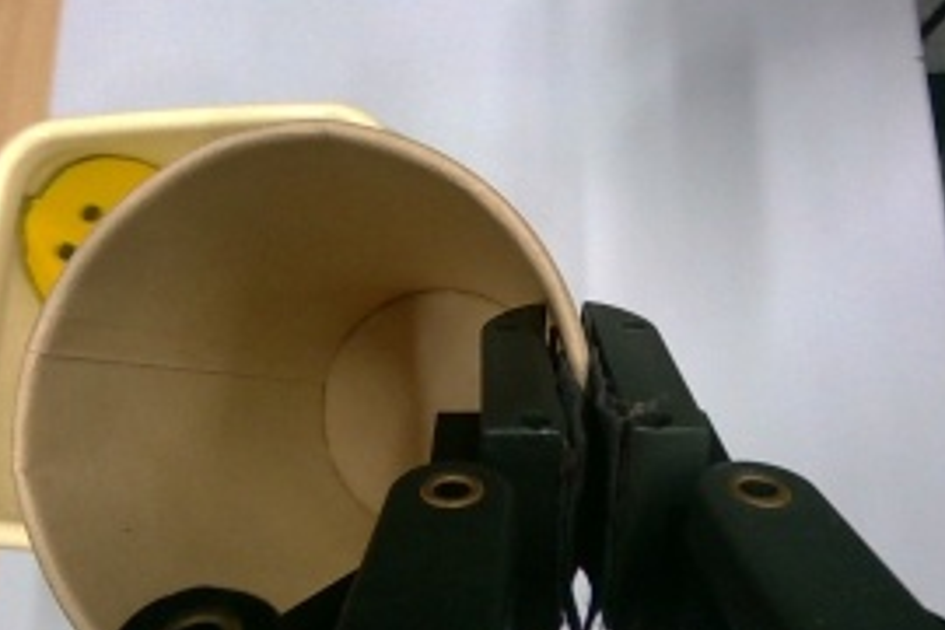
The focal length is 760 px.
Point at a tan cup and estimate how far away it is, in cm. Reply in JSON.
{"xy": [274, 299], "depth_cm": 16.7}
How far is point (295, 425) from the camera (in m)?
0.184
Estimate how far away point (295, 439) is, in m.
0.183
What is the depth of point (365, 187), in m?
0.125
